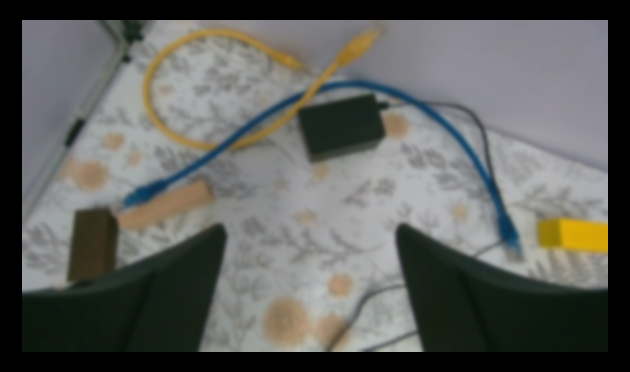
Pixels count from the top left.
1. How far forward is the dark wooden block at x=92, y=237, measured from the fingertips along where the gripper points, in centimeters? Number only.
4.6
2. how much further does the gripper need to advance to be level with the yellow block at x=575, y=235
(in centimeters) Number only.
5.2
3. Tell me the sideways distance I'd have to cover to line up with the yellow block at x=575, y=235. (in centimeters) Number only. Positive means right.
22.8
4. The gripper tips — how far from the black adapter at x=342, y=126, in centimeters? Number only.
13.9
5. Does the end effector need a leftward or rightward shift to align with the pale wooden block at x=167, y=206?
left
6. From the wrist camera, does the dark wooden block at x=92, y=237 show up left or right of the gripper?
left
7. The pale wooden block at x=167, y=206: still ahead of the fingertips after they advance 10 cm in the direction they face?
no
